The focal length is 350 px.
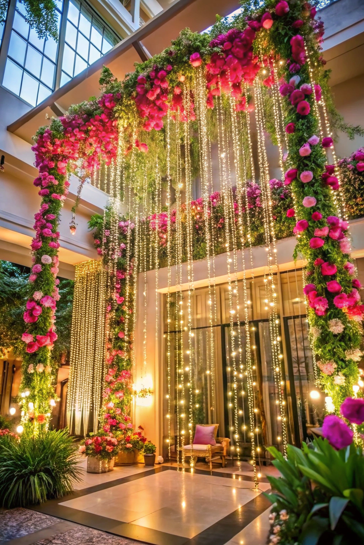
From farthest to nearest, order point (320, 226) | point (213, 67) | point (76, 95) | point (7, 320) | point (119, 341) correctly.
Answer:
point (7, 320)
point (119, 341)
point (76, 95)
point (213, 67)
point (320, 226)

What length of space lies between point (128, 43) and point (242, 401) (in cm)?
695

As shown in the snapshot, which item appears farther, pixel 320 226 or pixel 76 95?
pixel 76 95

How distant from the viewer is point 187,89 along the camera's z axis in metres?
5.33

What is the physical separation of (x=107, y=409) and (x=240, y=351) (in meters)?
3.12

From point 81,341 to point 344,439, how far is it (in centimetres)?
785

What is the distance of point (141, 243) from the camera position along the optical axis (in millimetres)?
8734

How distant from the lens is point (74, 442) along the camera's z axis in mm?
9914

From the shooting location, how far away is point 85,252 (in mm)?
8797

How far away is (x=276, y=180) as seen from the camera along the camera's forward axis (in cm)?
697

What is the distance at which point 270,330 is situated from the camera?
7137mm

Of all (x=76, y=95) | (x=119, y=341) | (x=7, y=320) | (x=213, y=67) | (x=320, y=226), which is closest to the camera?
(x=320, y=226)

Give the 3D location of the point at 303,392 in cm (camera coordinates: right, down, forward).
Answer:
(225, 222, 649)

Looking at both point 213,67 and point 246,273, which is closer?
point 213,67

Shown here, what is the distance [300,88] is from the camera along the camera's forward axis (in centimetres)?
375

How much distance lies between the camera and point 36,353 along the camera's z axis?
5645mm

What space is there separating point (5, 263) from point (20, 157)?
5.20m

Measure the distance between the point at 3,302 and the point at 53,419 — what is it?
14.6 ft

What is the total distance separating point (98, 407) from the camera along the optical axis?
8.22m

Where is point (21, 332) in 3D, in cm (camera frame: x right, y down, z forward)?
(-459, 174, 1009)

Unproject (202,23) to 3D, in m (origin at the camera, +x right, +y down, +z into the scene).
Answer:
(0.33, -4.03, 5.68)

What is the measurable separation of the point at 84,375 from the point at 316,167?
7242 mm

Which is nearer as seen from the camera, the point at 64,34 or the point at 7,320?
the point at 64,34
